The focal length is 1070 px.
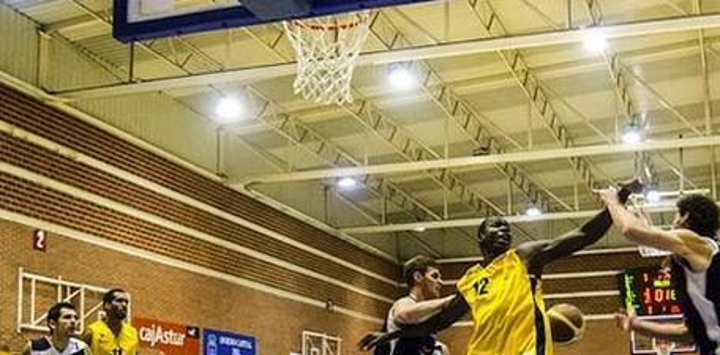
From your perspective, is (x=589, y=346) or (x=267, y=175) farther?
(x=589, y=346)

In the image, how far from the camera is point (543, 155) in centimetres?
2133

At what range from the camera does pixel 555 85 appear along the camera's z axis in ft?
75.4

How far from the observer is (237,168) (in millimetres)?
24257

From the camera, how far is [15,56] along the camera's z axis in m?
17.4

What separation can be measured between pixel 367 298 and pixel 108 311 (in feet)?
70.9

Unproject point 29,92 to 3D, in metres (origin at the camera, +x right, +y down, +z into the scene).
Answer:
(-5.18, -1.34, 17.41)

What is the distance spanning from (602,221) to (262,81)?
16.9 metres

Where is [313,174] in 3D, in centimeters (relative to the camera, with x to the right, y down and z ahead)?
(-96, -6, 2243)

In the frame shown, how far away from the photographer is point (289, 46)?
19.7m

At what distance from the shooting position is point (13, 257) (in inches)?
668

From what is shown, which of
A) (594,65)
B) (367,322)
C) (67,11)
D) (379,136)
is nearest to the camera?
(67,11)

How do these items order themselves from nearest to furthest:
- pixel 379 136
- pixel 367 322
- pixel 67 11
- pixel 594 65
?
pixel 67 11 < pixel 594 65 < pixel 379 136 < pixel 367 322

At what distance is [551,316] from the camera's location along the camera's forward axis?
597 cm

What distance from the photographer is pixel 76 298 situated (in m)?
18.2

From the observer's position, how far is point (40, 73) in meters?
17.8

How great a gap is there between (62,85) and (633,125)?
442 inches

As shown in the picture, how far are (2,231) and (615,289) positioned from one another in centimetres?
2041

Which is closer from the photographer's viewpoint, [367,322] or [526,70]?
[526,70]

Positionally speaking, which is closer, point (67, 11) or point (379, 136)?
point (67, 11)

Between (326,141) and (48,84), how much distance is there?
855cm

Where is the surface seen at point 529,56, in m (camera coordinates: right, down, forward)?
(3.40, -2.44, 21.29)

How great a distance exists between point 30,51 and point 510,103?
10.6 metres
